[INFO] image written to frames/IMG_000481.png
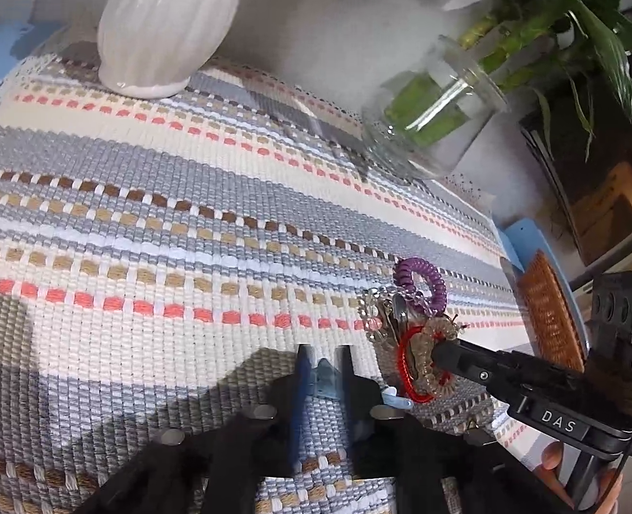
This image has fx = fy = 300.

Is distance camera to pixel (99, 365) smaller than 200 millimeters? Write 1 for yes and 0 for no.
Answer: 1
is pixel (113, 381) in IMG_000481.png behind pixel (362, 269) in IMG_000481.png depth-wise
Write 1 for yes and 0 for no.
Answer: 0
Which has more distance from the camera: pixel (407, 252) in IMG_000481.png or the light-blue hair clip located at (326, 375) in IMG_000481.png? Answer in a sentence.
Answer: Out of the light-blue hair clip located at (326, 375) in IMG_000481.png and pixel (407, 252) in IMG_000481.png, the one further from the camera is pixel (407, 252) in IMG_000481.png.
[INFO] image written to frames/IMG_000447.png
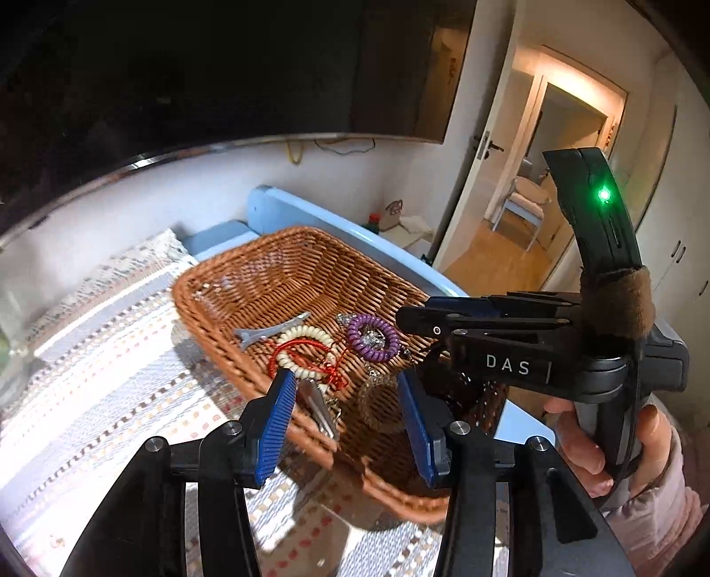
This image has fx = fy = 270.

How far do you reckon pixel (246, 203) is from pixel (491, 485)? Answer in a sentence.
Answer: The real-world distance between pixel (246, 203) and pixel (491, 485) is approximately 491 millimeters.
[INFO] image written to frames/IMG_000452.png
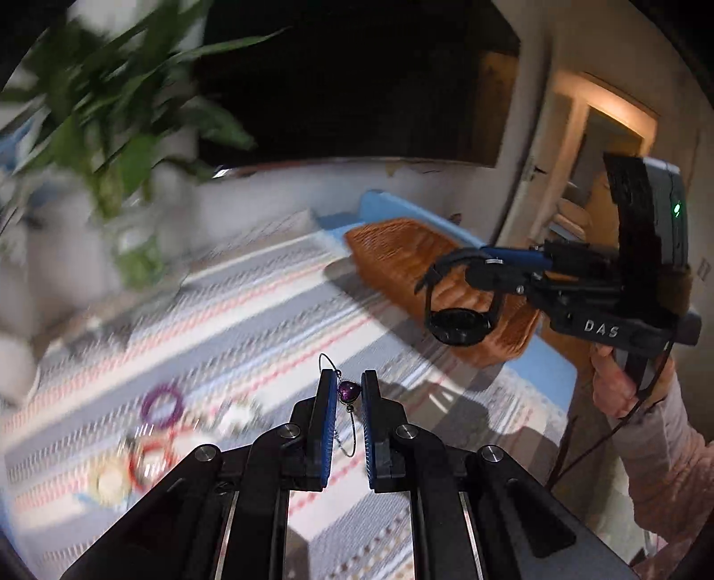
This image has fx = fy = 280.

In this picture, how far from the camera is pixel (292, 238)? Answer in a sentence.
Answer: Pixel (292, 238) is at a depth of 491 millimeters.
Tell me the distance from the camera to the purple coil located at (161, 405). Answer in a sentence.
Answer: In camera coordinates, the purple coil located at (161, 405) has a depth of 226 millimeters.
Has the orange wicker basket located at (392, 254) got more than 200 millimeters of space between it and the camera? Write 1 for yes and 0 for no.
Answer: 1
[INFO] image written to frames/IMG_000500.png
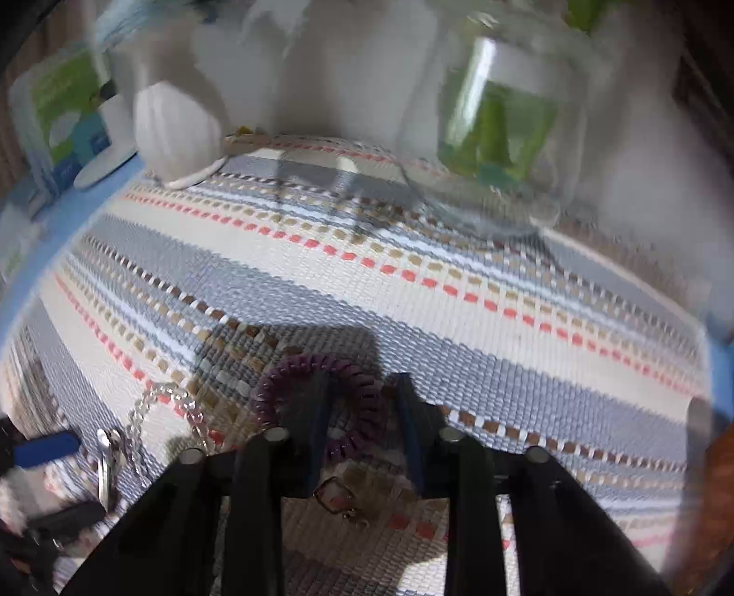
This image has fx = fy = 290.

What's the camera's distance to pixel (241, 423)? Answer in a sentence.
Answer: Looking through the camera, pixel (241, 423) is about 115 millimeters away.
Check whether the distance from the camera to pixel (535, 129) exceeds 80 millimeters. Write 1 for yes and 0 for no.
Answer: 1
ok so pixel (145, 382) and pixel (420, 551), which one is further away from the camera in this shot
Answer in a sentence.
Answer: From the camera's viewpoint, the farther of pixel (145, 382) and pixel (420, 551) is pixel (145, 382).
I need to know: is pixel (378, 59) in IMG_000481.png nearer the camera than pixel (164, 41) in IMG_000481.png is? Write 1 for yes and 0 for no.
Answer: 0
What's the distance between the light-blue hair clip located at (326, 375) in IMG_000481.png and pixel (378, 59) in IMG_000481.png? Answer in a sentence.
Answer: The light-blue hair clip located at (326, 375) in IMG_000481.png and pixel (378, 59) in IMG_000481.png sit about 335 millimeters from each other.
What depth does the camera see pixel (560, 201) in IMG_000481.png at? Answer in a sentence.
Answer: The range from the camera to pixel (560, 201) in IMG_000481.png is 486 millimeters.
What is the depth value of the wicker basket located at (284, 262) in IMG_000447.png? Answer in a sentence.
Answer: The wicker basket located at (284, 262) in IMG_000447.png is at a depth of 317 millimeters.
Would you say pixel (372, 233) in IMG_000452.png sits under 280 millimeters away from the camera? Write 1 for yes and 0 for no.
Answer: 0
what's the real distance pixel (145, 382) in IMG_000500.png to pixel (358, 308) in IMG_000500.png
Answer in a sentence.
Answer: From pixel (145, 382) in IMG_000500.png to pixel (358, 308) in IMG_000500.png it is 130 millimeters.
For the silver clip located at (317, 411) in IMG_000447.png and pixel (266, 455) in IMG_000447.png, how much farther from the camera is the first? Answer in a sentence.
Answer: Measured from the camera, the silver clip located at (317, 411) in IMG_000447.png sits behind pixel (266, 455) in IMG_000447.png by 125 millimeters.
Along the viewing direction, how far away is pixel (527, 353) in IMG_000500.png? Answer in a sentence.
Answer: The distance between the camera and pixel (527, 353) in IMG_000500.png comes out to 140 millimeters.
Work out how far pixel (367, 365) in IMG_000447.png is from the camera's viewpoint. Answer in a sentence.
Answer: The distance between the lens and pixel (367, 365) in IMG_000447.png is 250 millimeters.
